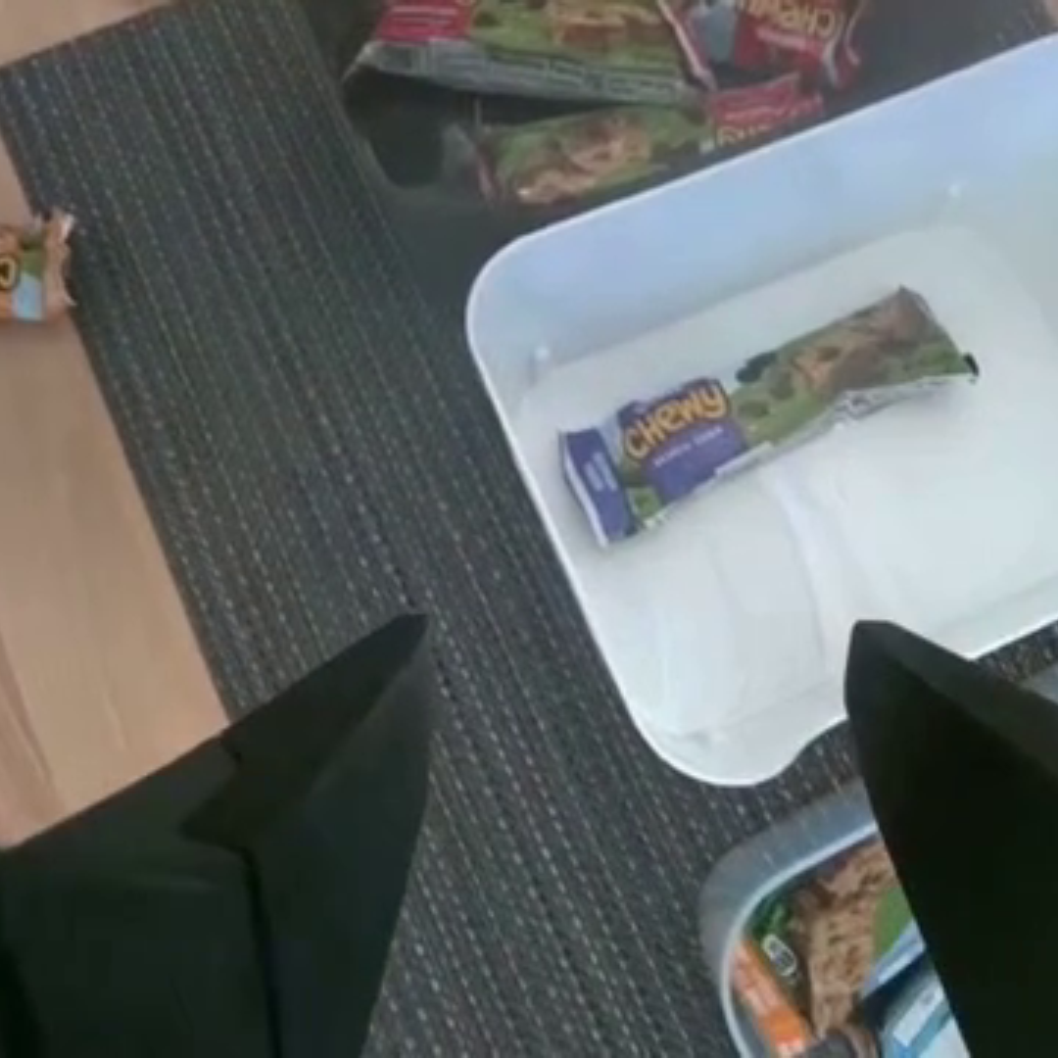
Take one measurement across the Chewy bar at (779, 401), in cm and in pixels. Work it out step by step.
Physical span ≈ 12.2 cm
Edges: (578, 494), (941, 327)
Span in pixels = √((941 - 578)² + (494 - 327)²) = 400 px
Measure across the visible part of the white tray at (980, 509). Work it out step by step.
Physical span ≈ 15.8 cm
Edges: (802, 132), (1036, 626)
Span in pixels = √((1036 - 802)² + (626 - 132)²) = 547 px
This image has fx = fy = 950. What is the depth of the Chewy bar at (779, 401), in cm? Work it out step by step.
Depth = focal length · physical span / span in pixels = 950 · 12.2 / 400 = 29.0 cm
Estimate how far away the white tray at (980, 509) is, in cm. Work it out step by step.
Depth = focal length · physical span / span in pixels = 950 · 15.8 / 547 = 27.4 cm
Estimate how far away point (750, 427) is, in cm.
28.2
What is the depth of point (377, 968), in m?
0.086
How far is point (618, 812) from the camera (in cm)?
28.2
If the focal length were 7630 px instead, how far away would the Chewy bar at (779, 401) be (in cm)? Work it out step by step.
Depth = focal length · physical span / span in pixels = 7630 · 12.2 / 400 = 232.7 cm
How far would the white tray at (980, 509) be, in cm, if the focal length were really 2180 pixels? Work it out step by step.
Depth = focal length · physical span / span in pixels = 2180 · 15.8 / 547 = 63.0 cm
